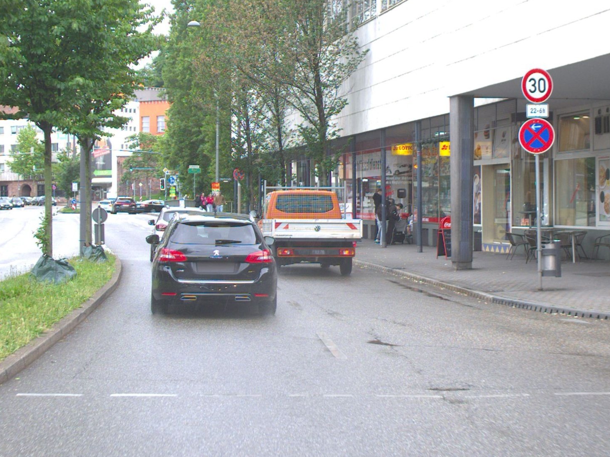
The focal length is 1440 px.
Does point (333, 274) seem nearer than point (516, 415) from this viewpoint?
No

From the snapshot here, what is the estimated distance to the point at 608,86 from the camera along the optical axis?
28.4 m

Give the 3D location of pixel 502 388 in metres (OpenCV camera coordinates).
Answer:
(1.71, 1.38, 12.56)

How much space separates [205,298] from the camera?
19.0 meters

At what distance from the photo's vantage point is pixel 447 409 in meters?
11.3

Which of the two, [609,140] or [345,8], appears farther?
[345,8]

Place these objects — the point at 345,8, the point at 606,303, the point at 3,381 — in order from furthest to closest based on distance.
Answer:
the point at 345,8 → the point at 606,303 → the point at 3,381

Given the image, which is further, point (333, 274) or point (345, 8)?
point (345, 8)

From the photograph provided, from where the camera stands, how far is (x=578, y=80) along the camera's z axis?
27128 mm

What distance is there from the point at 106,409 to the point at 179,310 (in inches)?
340

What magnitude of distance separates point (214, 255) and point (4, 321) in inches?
148

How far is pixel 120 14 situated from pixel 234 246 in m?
5.84

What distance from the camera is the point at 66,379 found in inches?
514

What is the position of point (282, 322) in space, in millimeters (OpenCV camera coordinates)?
(-308, 1284, 19675)

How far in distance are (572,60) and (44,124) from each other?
925 cm

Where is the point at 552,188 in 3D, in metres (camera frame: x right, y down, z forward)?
(7.16, -1.15, 41.76)

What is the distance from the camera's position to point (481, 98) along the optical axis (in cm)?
3171

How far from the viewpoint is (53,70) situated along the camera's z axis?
76.9ft

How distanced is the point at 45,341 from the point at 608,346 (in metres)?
6.42

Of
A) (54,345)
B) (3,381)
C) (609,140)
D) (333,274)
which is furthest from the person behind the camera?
(609,140)

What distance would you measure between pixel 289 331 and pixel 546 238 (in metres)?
16.0

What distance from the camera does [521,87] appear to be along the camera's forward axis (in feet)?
94.4

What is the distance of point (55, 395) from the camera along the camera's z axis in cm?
1181
